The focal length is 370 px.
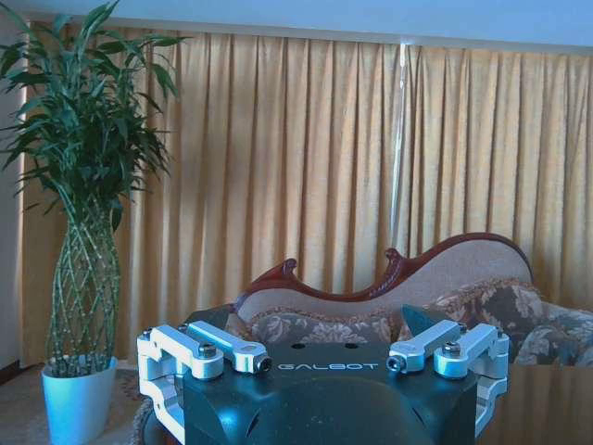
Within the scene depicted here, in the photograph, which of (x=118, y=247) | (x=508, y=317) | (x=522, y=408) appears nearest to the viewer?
(x=522, y=408)

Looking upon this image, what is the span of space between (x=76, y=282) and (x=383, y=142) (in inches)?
79.75

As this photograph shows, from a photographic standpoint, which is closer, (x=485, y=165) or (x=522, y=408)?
(x=522, y=408)

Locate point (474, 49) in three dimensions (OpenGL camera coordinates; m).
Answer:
(1.261, 1.270, -2.576)

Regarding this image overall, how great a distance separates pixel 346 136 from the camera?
2.520m

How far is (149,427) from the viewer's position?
1.043 m

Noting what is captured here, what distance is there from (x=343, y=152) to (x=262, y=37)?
0.961m

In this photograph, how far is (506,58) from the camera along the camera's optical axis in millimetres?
2586

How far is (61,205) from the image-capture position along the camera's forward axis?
244.5cm

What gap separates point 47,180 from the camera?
1.752 meters

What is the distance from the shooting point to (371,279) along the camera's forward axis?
8.223 feet

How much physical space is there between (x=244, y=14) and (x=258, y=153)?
2.748 feet

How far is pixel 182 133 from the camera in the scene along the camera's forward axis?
248.0 cm

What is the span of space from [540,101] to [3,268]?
3809 millimetres

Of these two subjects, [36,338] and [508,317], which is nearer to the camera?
[508,317]

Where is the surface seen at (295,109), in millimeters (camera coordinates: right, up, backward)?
(-19, 812, -2510)

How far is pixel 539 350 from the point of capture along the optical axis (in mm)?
1512

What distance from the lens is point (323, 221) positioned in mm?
2521

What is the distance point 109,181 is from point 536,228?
280.3 centimetres

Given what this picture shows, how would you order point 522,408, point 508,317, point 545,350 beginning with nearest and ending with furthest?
point 522,408 < point 545,350 < point 508,317

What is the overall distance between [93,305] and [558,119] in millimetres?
3229

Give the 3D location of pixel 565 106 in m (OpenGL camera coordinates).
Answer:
(1.932, 0.878, -2.607)

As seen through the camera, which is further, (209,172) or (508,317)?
(209,172)
